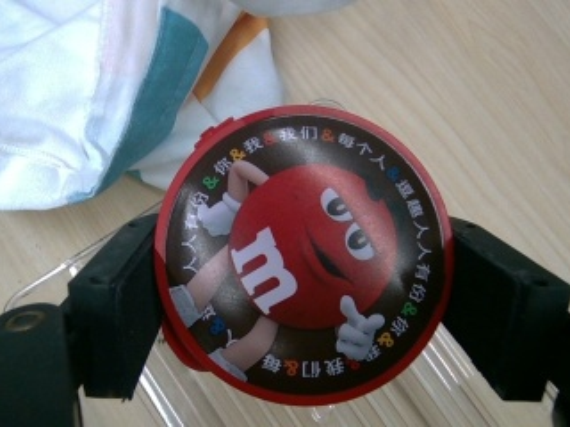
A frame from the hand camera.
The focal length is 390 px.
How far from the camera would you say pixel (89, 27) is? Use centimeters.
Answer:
Pixel (89, 27) sits about 18.7cm away.
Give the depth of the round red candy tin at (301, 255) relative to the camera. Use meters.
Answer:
0.079m, roughly.
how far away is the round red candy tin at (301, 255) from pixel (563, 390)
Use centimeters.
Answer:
About 5.0cm apart.
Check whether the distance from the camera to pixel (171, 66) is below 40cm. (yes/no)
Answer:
Yes
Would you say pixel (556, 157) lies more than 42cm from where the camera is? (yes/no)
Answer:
No
